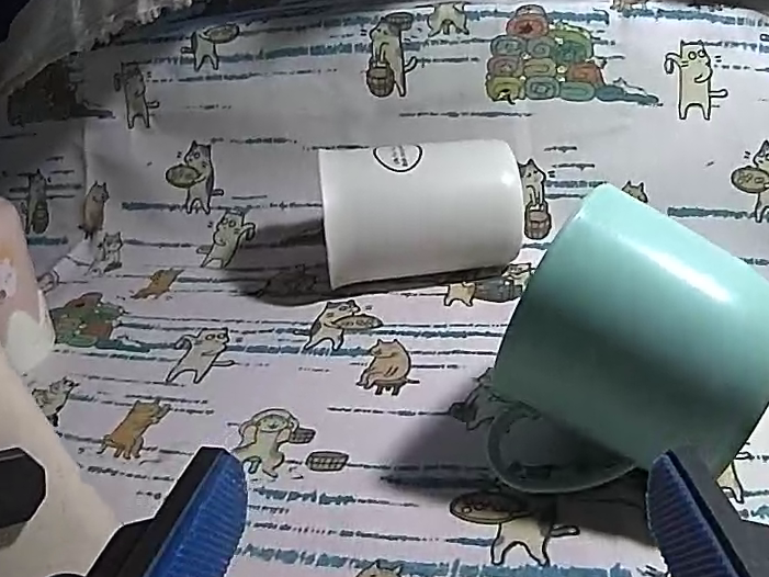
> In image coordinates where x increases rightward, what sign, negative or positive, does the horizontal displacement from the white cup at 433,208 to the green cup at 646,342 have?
positive
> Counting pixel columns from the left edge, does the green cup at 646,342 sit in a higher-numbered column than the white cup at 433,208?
yes
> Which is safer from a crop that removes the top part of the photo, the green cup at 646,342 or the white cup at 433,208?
the green cup
